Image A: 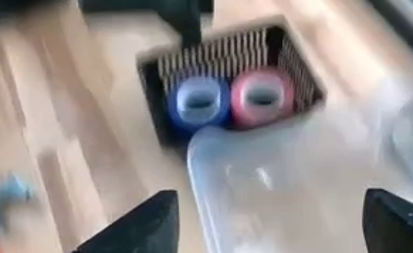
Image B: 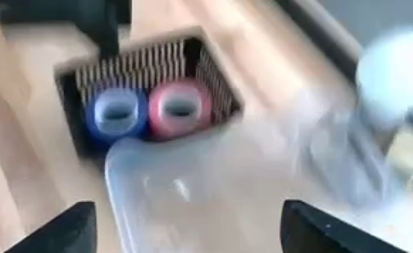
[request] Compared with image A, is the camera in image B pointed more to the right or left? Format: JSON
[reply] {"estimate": "right"}
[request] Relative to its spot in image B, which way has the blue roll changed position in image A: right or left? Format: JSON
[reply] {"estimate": "right"}
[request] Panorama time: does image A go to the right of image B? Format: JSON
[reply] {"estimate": "no"}
